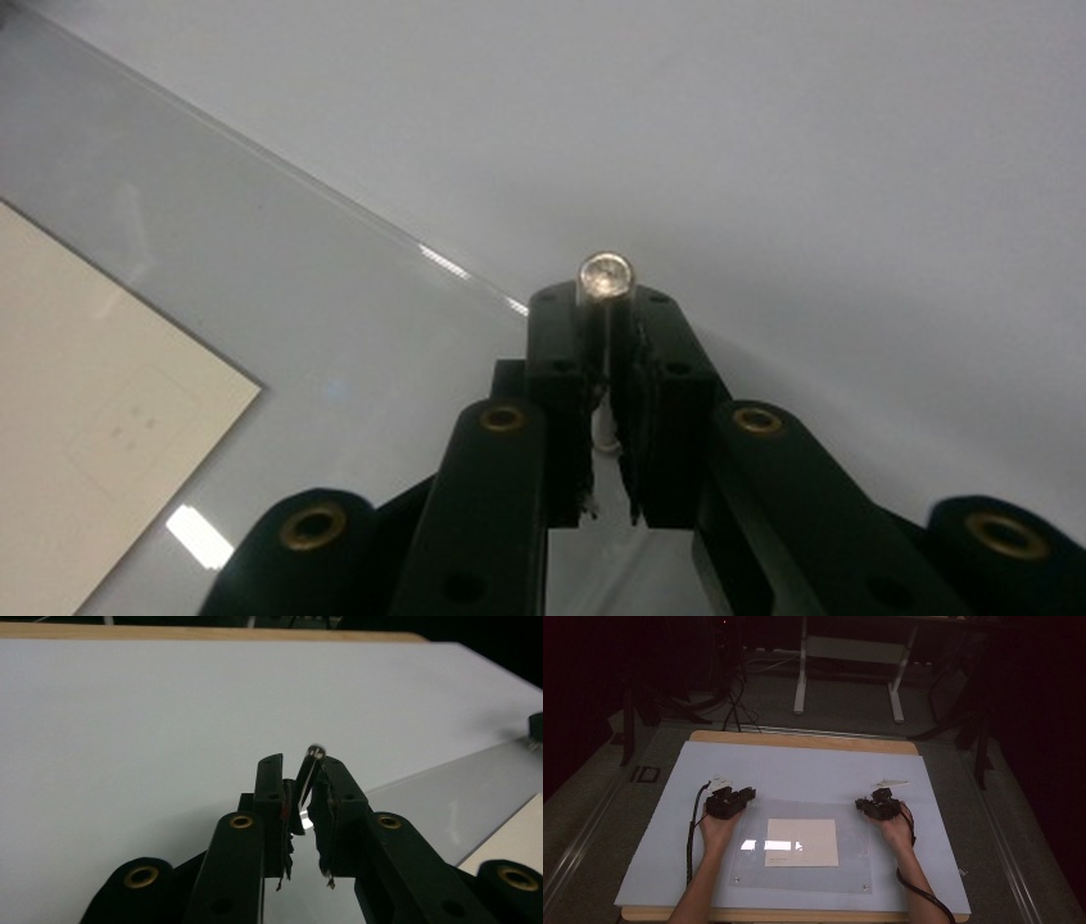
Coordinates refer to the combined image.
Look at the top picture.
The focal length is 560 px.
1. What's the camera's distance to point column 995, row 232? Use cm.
13.1 cm
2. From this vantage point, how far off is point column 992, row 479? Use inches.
4.2 in
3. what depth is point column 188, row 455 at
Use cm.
13.3 cm
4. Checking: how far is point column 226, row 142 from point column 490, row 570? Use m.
0.185 m
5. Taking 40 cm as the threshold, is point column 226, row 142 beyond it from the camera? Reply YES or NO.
NO
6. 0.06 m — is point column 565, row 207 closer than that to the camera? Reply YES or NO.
NO
